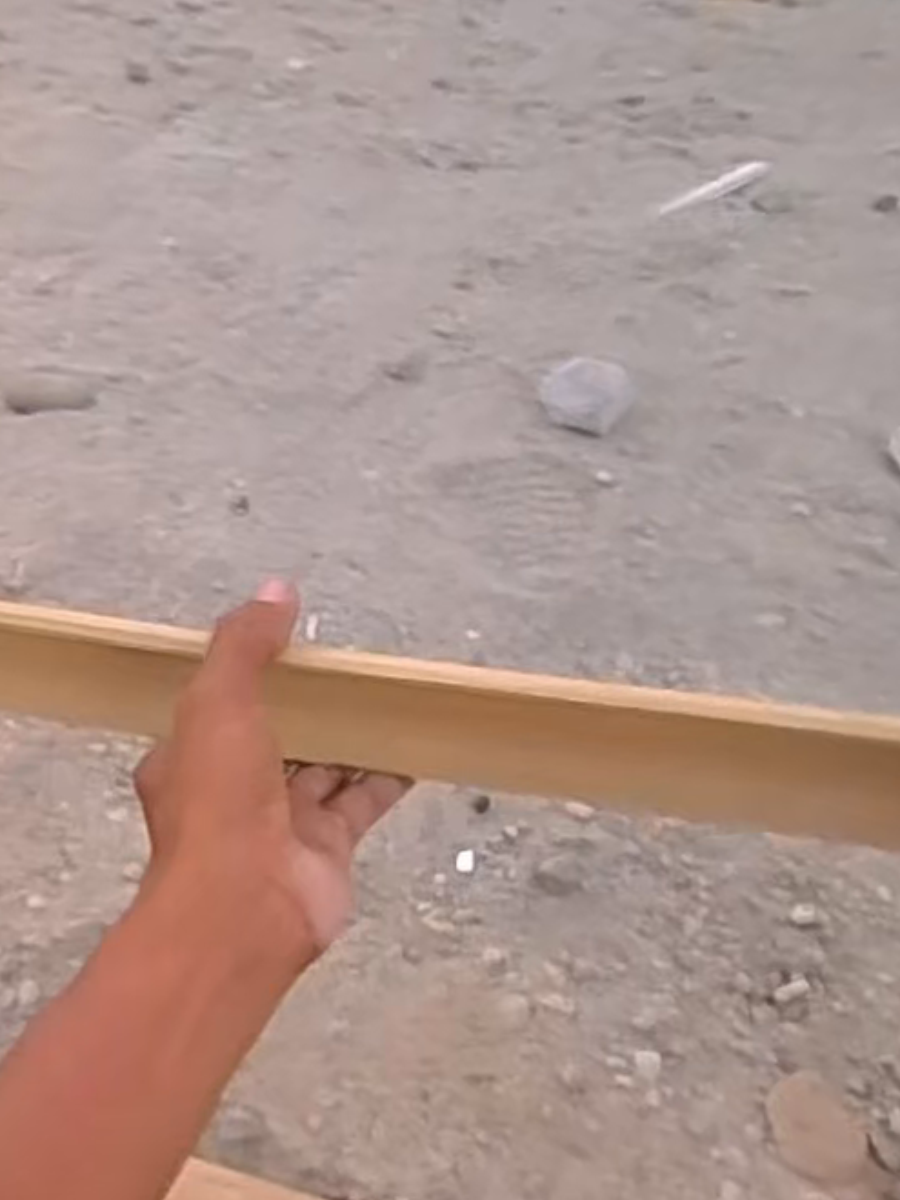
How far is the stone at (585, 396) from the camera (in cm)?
101.7
